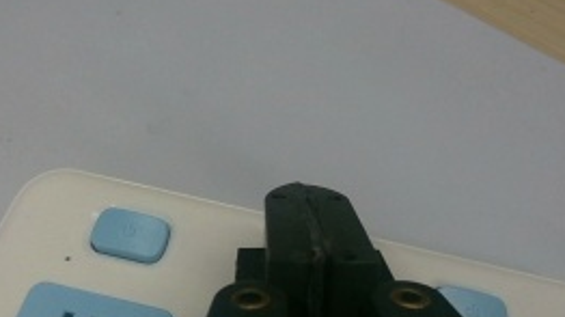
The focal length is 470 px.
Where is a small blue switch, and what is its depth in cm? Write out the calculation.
Pixel: (130, 233)
Edges: (93, 226), (166, 244)
Apparent span = √((166 − 93)² + (244 − 226)²) = 75 px
Actual span ≈ 1.8 cm
Depth = focal length × actual span ÷ apparent span = 470 × 1.8 ÷ 75 = 11.3 cm
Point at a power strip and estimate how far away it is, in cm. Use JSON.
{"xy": [83, 292], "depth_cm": 10.7}
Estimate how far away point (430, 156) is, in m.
0.177
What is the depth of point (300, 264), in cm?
7.8
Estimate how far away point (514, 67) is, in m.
0.207
